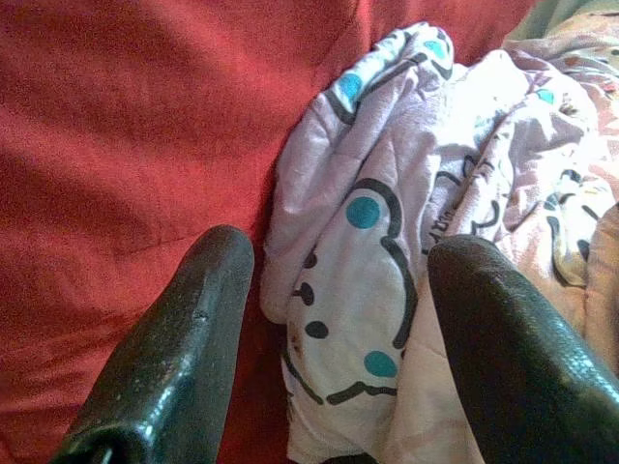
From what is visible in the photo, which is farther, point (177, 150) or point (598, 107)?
point (598, 107)

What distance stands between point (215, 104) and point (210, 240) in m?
0.122

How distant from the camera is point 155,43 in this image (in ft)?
0.473

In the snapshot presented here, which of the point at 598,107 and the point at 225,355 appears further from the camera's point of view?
the point at 598,107

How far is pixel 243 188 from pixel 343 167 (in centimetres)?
9.0

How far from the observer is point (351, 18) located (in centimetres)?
24.7

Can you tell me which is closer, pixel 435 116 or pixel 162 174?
pixel 162 174

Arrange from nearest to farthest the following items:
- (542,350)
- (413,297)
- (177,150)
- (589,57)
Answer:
(542,350) → (177,150) → (413,297) → (589,57)

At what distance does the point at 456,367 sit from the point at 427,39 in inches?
14.18

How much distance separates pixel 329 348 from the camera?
34.3 cm

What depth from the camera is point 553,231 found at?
0.990 ft

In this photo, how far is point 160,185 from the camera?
0.653 ft

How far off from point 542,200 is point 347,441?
0.921 feet

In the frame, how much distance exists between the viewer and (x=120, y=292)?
223mm

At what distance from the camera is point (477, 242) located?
9.4 centimetres

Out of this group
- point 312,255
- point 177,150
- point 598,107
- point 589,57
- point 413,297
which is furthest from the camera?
point 589,57

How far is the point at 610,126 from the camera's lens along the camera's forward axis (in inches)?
19.55

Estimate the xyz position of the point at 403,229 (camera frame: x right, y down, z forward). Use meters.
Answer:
(0.075, -0.003, 0.313)

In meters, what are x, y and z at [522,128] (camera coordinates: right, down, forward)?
(0.193, -0.095, 0.350)

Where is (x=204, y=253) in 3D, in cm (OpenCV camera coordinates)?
(-2.4, 0.5, 8.7)

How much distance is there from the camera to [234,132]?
22.7 centimetres

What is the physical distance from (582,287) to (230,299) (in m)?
0.274

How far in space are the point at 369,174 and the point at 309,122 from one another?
6.5 centimetres
